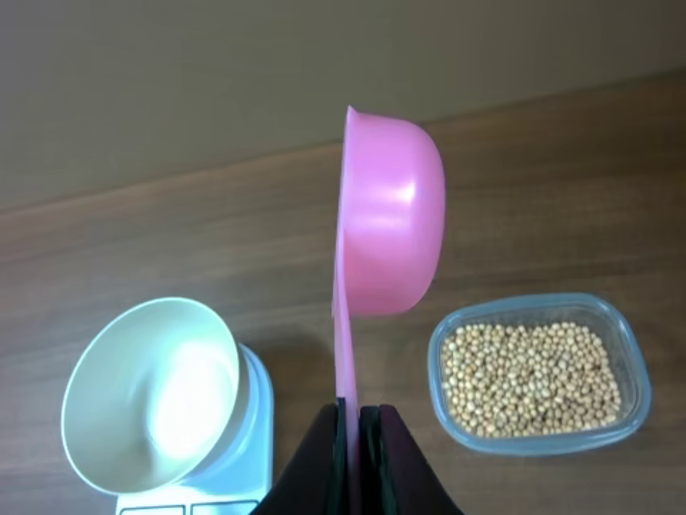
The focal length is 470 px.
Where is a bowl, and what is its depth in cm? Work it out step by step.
Pixel: (530, 309)
Edge pixels: (431, 387), (645, 363)
Span in the image = √((645 - 431)² + (387 - 363)²) = 215 px
True span ≈ 16.0 cm
Depth = focal length · true span / span in the image = 470 · 16.0 / 215 = 35.0 cm
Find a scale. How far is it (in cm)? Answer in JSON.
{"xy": [226, 488], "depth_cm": 41.9}
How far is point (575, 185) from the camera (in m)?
0.51
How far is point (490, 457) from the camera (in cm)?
40.3
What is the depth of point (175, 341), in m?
0.46
